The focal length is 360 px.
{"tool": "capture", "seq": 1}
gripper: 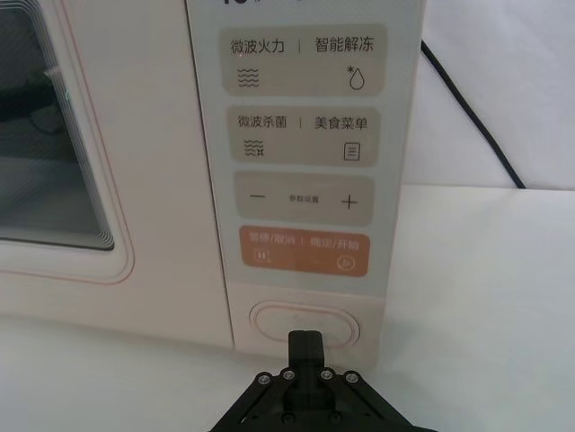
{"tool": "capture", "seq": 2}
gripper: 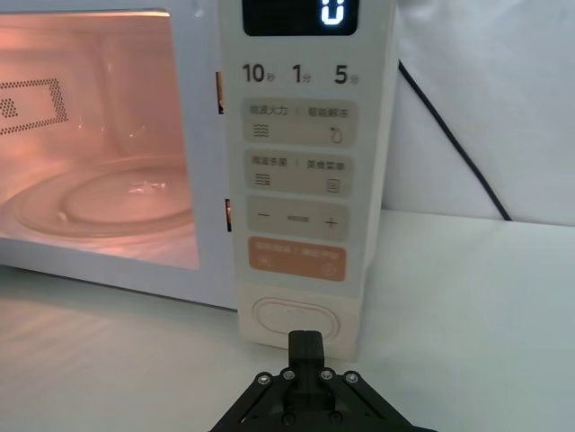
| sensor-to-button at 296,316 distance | 0.232 m |
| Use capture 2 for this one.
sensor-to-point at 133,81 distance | 0.496 m |
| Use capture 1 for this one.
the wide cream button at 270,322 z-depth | 0.190 m |
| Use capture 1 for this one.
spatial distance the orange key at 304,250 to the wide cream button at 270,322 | 0.053 m |
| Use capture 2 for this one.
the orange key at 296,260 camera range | 0.212 m |
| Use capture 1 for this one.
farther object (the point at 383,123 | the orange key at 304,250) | The orange key at 304,250 |
